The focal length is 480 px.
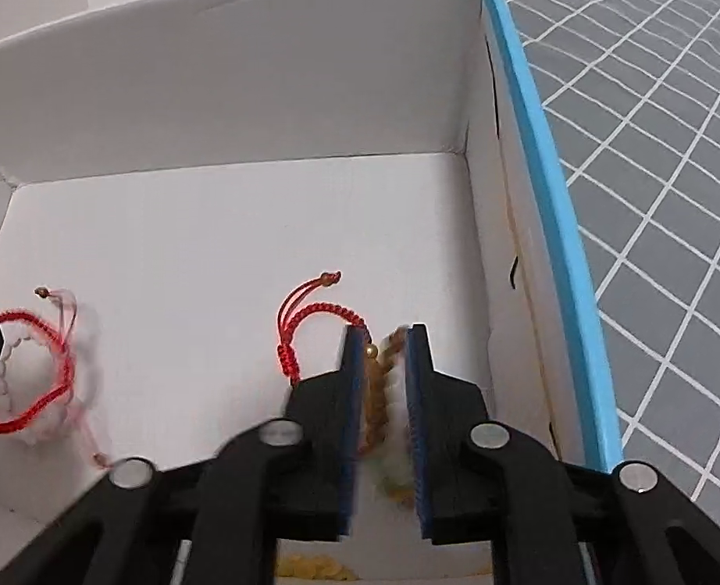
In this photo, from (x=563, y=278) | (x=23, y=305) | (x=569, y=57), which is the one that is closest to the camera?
(x=563, y=278)

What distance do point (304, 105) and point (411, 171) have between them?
0.071 m

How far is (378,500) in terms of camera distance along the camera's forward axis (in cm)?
19.6

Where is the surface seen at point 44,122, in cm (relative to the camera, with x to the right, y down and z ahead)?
(-19.5, -9.5, 23.4)

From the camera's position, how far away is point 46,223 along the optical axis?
274 mm

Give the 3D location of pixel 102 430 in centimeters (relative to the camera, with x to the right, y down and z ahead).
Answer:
(-13.3, 7.5, 21.7)

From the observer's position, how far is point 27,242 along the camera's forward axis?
270mm

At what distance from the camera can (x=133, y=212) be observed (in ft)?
0.885

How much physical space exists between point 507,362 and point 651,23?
0.387 metres

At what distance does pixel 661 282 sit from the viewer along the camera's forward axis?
22.4cm

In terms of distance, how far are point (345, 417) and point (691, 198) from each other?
0.276 metres

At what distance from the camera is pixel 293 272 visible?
243 mm

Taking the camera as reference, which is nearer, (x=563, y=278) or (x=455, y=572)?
(x=563, y=278)

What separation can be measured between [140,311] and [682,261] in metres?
0.303

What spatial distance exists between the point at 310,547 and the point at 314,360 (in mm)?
87

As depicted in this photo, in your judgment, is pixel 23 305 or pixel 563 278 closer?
pixel 563 278

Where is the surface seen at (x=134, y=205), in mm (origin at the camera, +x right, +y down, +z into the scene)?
(-140, -49, 271)

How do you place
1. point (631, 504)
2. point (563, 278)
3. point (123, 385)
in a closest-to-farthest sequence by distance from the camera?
point (631, 504) → point (563, 278) → point (123, 385)

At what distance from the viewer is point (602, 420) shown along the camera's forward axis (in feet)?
0.305

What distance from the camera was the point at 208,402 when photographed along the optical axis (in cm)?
22.0

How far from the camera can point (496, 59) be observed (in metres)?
0.151

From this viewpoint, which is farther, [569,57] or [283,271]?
[569,57]

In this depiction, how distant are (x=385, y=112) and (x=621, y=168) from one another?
0.503ft
